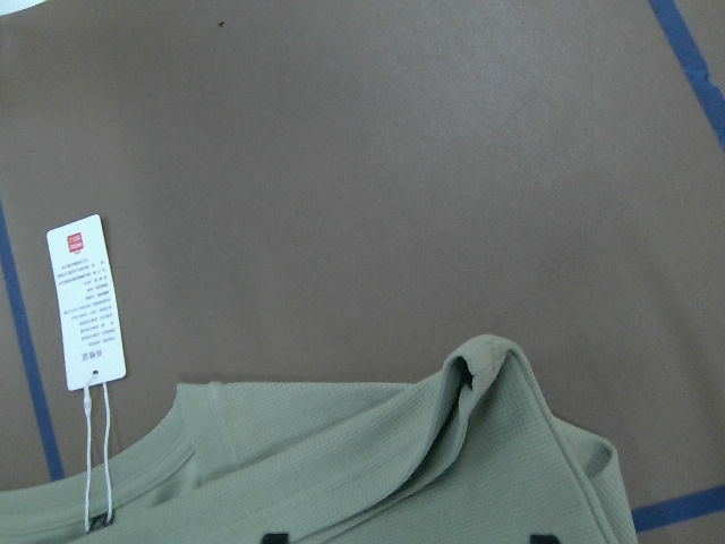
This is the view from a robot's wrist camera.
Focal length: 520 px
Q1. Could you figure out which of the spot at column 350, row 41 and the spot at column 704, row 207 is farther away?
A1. I'd go with the spot at column 350, row 41.

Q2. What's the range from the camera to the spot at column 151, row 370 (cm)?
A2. Somewhere near 30 cm.

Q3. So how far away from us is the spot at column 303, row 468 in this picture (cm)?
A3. The camera is 27 cm from the spot at column 303, row 468.

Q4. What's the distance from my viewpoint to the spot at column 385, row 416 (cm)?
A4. Estimated at 26 cm.

